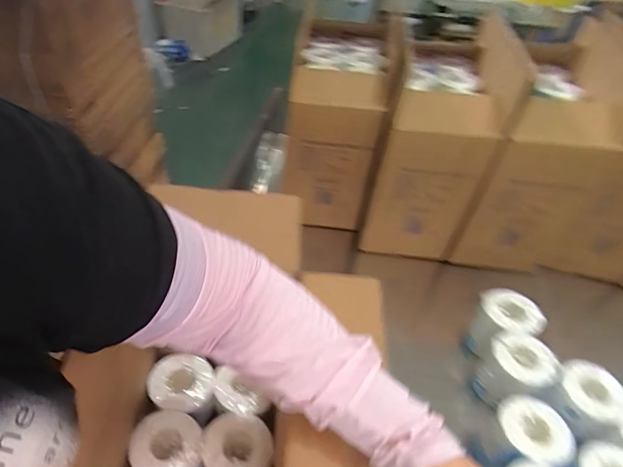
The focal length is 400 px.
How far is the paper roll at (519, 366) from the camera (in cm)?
70.5
